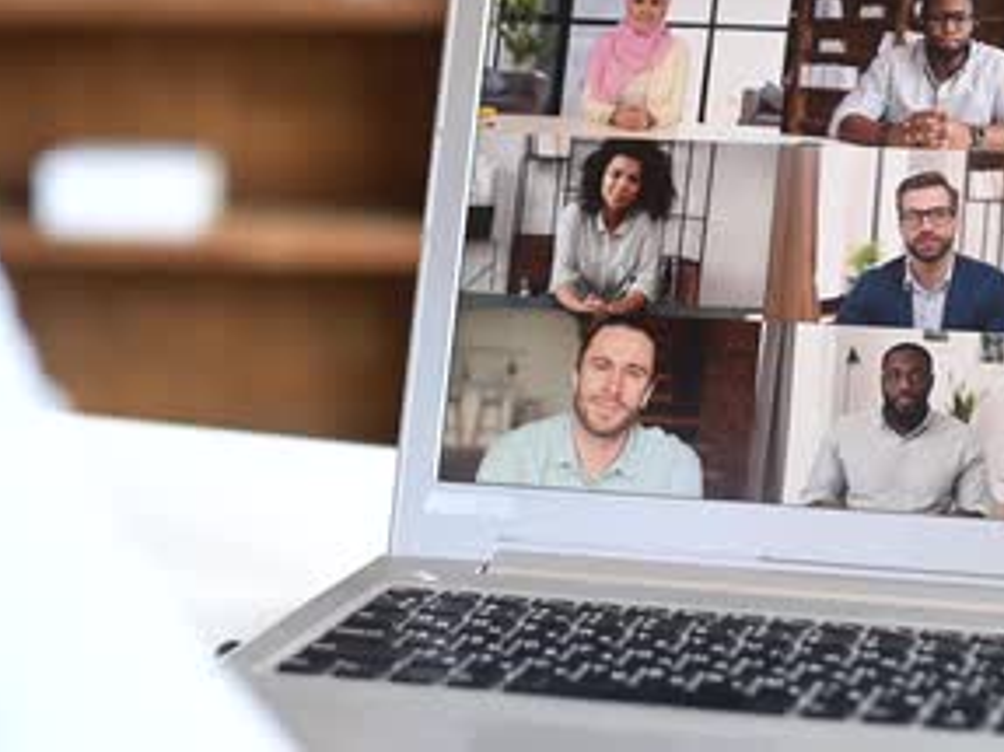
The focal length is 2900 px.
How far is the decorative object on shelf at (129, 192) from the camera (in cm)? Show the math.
Opposite edges: (30, 192), (227, 192)
True size ≈ 28.2 cm
Apparent size = 227 − 30 = 197 px
Depth = focal length × true size / apparent size = 2900 × 28.2 / 197 = 415.1 cm
